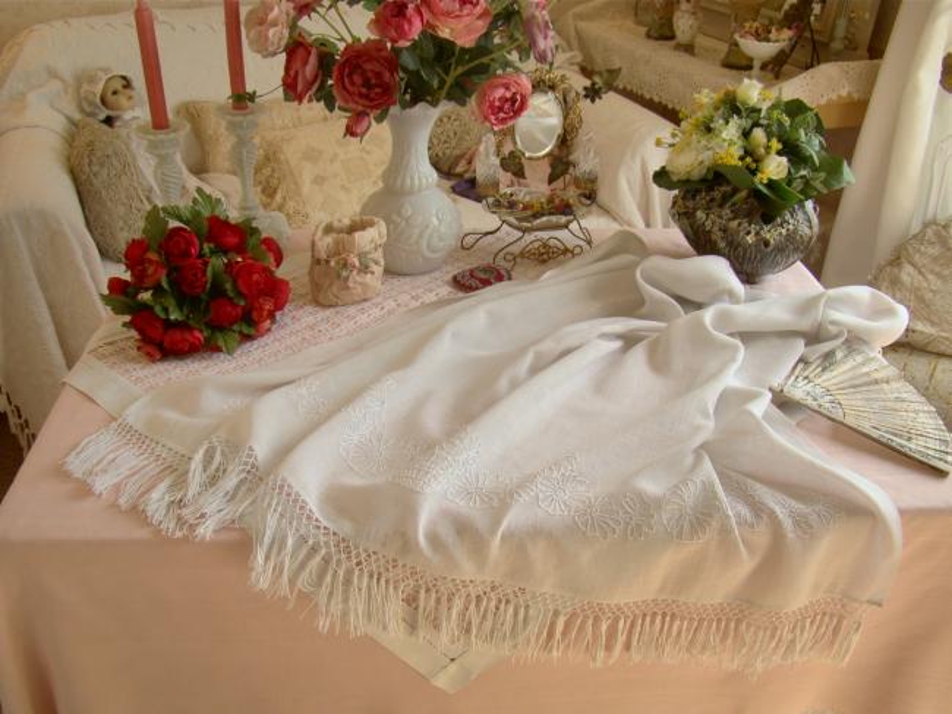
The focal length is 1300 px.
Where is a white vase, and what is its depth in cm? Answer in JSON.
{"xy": [413, 198], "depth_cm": 176.3}
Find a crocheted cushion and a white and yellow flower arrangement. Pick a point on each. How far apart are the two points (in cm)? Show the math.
Crocheted cushion: pixel (221, 137), depth: about 271.9 cm
White and yellow flower arrangement: pixel (753, 150), depth: about 165.2 cm
Offset across the image: about 90.4 cm
Depth offset = 271.9 - 165.2 = 106.7 cm
Total distance = sqrt(offset across the image^2 + depth offset^2) = sqrt(90.4^2 + 106.7^2) = 139.8 cm
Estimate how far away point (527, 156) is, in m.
1.939
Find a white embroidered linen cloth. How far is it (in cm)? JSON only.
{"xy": [541, 468], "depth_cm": 141.6}
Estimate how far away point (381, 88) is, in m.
1.586
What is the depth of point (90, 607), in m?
1.405
